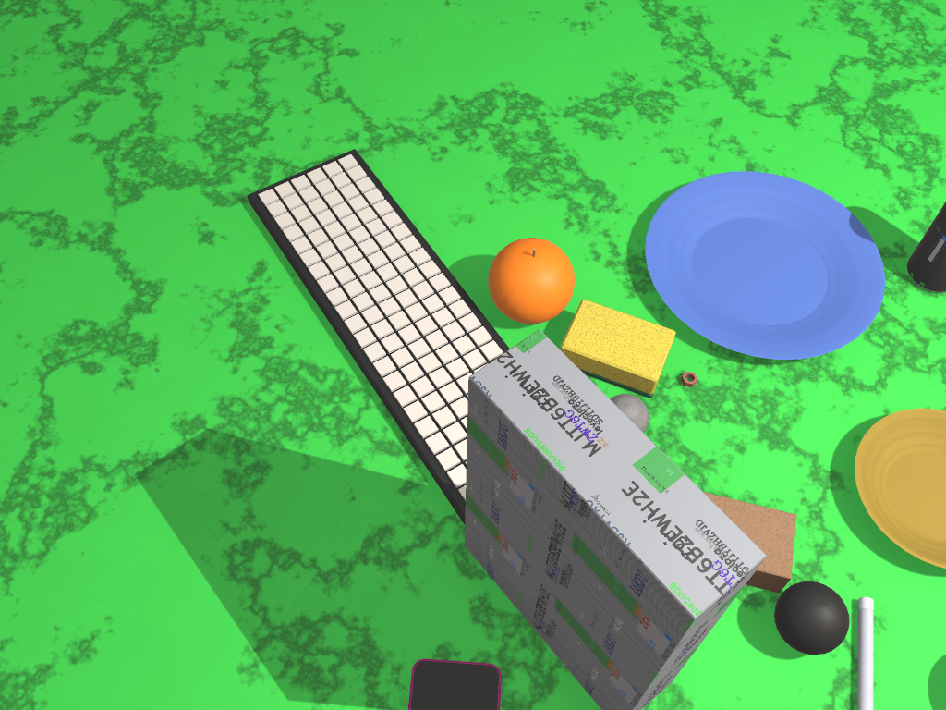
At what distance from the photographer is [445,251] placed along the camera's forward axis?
1002mm

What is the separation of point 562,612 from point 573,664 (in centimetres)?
7.5

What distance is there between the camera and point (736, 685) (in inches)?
30.35

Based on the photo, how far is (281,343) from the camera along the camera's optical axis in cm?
93.8

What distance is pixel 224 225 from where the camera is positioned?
101.7 cm

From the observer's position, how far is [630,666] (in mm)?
643

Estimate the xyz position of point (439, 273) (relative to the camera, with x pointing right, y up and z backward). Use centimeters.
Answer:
(-3.4, 8.2, -97.0)

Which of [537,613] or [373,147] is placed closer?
[537,613]

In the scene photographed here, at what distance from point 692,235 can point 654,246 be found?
53mm

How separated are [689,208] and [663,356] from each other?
0.20 metres

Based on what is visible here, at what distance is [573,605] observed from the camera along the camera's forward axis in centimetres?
67.2

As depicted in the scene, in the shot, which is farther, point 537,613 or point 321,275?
point 321,275

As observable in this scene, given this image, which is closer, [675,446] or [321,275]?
[675,446]

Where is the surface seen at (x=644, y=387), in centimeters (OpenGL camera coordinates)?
(16.0, -3.1, -90.1)

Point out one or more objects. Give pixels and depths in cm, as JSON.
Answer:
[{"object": "box", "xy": [593, 527], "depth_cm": 56.1}, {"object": "plate", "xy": [765, 265], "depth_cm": 99.4}]

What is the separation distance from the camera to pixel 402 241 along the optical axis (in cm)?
98.7

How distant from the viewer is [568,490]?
0.56 metres

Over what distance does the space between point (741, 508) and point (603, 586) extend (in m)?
0.26
